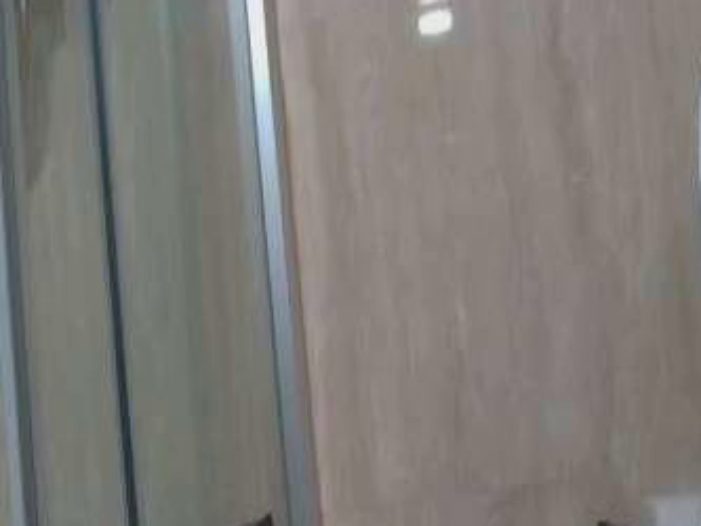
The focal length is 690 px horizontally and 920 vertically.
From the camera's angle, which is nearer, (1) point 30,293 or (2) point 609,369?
(1) point 30,293

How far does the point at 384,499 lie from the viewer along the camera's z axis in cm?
72.3

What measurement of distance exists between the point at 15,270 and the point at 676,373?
630 millimetres

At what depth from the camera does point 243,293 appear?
768 millimetres

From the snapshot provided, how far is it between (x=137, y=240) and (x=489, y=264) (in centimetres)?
36.7

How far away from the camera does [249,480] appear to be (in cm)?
74.6

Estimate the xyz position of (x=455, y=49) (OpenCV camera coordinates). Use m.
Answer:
(0.121, -0.184, 0.792)

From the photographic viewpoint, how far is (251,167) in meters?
0.80

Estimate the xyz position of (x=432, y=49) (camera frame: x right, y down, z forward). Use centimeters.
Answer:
(9.5, -18.4, 79.7)

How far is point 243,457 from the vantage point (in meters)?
0.74

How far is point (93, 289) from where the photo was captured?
0.50 m

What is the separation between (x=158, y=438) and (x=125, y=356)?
79 mm

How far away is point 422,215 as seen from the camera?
0.77 metres

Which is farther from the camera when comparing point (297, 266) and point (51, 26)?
point (297, 266)

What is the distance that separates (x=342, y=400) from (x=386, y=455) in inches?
2.62

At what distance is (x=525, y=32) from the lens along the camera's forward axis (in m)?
0.78

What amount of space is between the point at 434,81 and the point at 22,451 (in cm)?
54.2

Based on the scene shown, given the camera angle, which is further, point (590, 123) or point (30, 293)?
point (590, 123)

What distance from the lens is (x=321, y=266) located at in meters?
0.78

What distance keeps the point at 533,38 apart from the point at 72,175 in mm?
517

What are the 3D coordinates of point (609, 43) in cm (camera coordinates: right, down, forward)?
(29.2, -18.6, 76.2)
